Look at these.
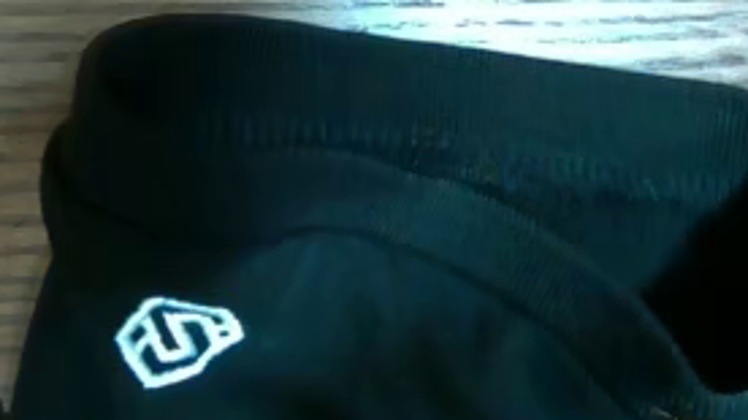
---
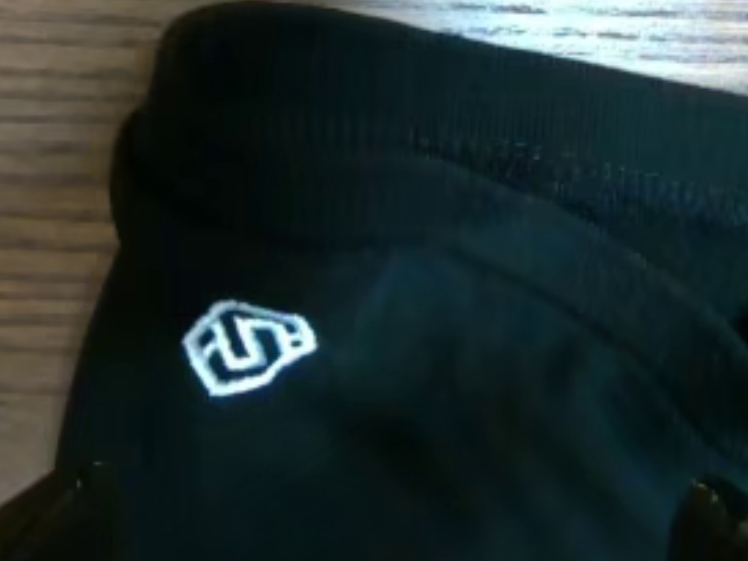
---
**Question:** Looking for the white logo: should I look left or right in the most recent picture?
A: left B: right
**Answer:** A: left

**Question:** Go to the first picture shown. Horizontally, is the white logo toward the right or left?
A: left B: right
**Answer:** A: left

